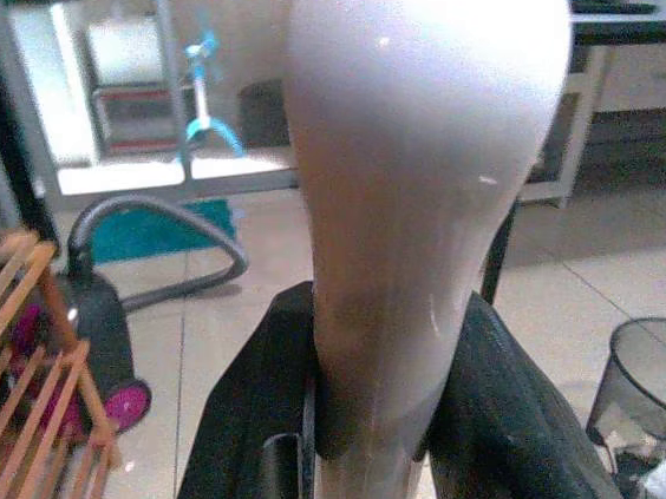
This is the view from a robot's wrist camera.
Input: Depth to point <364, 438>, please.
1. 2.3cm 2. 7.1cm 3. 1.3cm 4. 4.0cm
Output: 2. 7.1cm
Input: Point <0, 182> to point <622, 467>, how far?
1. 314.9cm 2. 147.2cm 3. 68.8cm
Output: 2. 147.2cm
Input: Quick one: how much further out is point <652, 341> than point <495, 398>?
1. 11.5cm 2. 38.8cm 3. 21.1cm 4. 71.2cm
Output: 4. 71.2cm
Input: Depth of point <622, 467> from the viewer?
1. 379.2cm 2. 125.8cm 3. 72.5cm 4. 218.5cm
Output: 3. 72.5cm
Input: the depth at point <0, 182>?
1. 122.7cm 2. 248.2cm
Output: 1. 122.7cm
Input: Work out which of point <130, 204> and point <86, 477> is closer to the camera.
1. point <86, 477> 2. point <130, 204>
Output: 1. point <86, 477>
